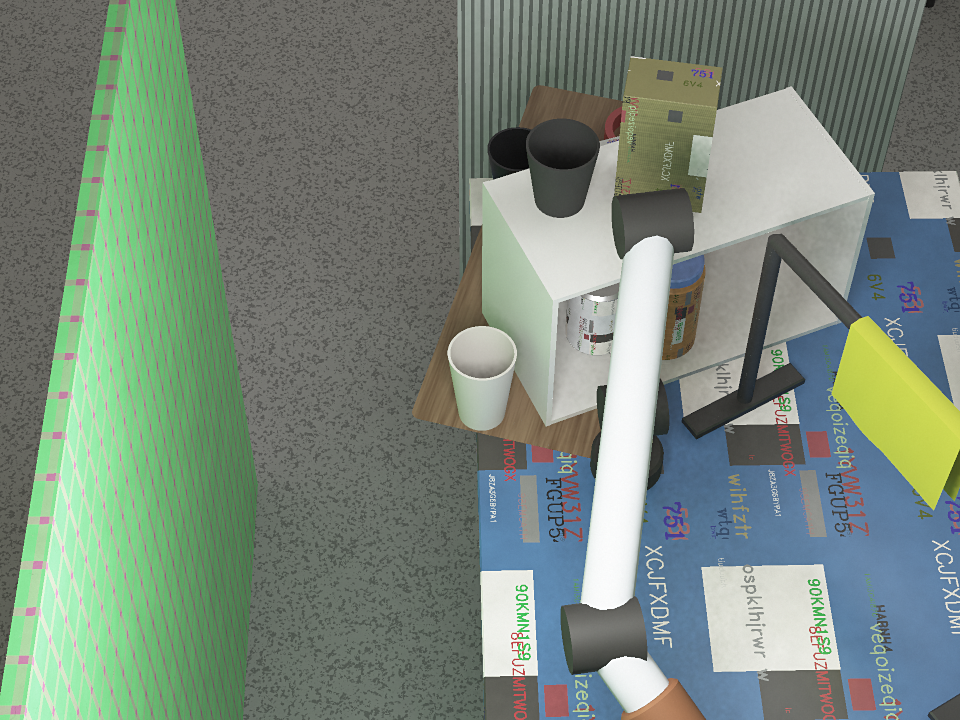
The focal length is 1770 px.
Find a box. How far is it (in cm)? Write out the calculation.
Pixel: (667, 127)
Edges: (620, 127), (711, 140)
Apparent size = √((711 - 620)² + (140 - 127)²) = 92 px
True size ≈ 9.7 cm
Depth = focal length · true size / apparent size = 1770 · 9.7 / 92 = 186.6 cm
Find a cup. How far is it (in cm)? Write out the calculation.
Pixel: (561, 165)
Edges: (563, 119), (563, 217)
Apparent size = 217 - 119 = 98 px
True size ≈ 10.8 cm
Depth = focal length · true size / apparent size = 1770 · 10.8 / 98 = 195.1 cm
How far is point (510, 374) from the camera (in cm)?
201.1
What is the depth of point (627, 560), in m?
1.626
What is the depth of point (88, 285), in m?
1.564
